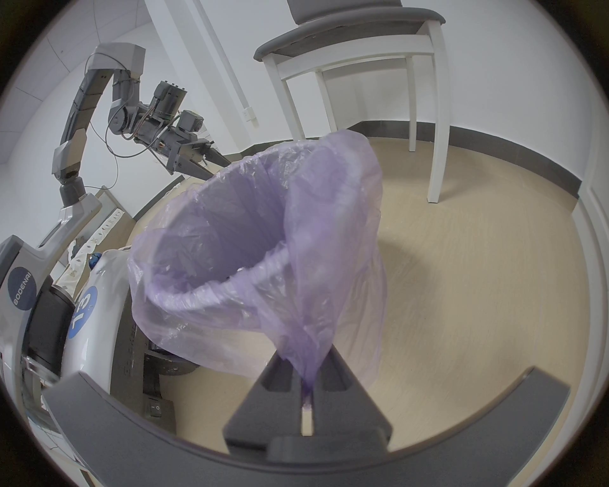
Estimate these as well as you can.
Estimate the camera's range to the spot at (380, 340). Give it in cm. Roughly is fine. The camera is 22cm from the spot at (380, 340).
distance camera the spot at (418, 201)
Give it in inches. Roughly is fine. Roughly 15in from the viewpoint.
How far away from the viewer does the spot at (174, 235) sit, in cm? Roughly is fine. Its depth is about 15cm.
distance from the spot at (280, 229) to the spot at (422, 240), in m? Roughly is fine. The distance is about 0.30m.
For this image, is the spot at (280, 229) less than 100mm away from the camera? No.
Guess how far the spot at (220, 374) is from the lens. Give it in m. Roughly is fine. The depth is 0.25m.
